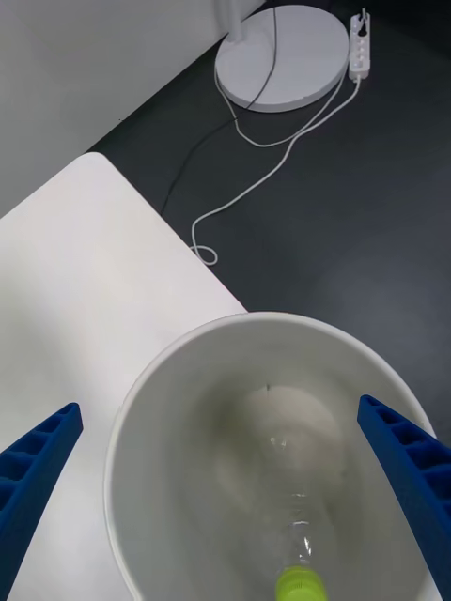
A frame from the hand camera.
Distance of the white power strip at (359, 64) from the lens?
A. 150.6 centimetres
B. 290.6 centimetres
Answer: A
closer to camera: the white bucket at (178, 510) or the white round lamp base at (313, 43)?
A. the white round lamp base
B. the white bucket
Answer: B
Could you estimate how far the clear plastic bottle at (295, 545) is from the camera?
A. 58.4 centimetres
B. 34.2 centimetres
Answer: B
